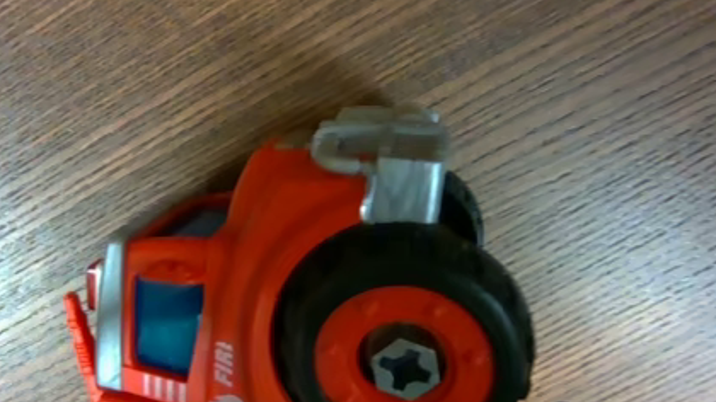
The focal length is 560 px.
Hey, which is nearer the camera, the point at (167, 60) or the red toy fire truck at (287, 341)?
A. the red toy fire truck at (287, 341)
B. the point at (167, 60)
A

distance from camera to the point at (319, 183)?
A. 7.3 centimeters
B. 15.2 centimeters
A

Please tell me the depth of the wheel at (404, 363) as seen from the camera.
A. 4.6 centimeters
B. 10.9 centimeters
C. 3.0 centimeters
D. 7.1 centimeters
D

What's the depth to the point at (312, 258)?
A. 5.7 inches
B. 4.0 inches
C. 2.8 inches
C

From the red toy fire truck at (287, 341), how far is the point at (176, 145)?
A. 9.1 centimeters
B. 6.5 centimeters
B

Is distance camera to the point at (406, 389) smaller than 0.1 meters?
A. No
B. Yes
B

